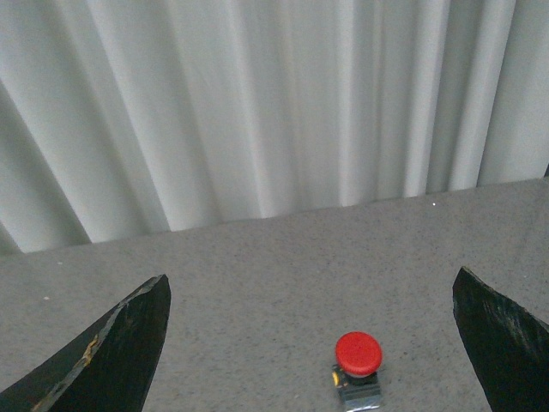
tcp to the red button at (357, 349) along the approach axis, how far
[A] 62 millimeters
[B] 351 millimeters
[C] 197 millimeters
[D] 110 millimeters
D
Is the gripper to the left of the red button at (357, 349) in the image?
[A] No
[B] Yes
B
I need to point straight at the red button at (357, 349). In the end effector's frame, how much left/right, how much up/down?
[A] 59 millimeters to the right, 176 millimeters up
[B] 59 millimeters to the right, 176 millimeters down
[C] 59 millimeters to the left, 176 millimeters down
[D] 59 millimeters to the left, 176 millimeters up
B
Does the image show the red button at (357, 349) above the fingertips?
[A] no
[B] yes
A
